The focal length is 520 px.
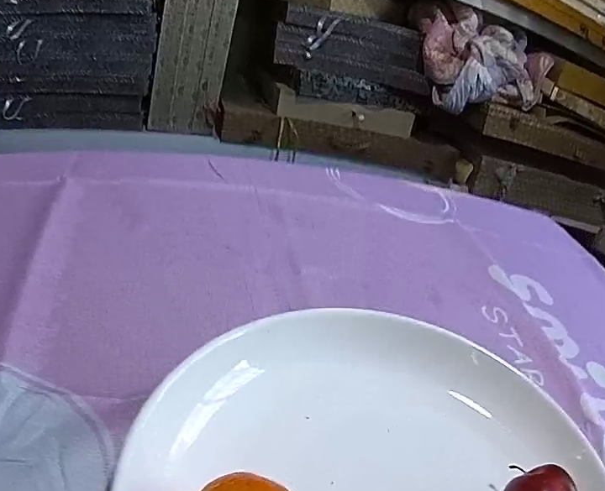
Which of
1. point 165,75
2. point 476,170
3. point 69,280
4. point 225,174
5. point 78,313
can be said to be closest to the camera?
point 78,313

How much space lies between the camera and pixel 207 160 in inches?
20.75

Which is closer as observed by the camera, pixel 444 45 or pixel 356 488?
pixel 356 488

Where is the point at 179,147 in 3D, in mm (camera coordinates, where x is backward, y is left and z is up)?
(-1192, 279, 240)

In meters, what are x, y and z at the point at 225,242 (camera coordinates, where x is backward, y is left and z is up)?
(-0.395, 0.058, 0.003)

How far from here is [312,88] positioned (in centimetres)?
119.5

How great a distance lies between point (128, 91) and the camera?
113.5cm

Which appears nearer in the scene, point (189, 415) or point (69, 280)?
point (189, 415)

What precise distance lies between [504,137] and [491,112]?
7.7 centimetres

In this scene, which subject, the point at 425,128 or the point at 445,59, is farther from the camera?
the point at 425,128

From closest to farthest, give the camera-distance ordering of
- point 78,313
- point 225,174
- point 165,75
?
1. point 78,313
2. point 225,174
3. point 165,75

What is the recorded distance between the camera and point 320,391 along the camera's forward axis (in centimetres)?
26.3

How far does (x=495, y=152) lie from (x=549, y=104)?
8.27 inches

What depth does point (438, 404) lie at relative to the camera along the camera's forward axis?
279 millimetres

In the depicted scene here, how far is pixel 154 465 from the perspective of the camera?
0.181 meters

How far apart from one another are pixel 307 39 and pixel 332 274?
0.914 m

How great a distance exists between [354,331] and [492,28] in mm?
1230

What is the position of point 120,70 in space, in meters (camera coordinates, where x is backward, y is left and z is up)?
(-1.106, 0.391, 0.424)

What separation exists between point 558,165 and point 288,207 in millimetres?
1173

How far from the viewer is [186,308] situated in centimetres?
31.6

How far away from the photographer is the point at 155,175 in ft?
1.551

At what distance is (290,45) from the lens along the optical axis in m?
1.148

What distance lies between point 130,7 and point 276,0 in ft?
1.119
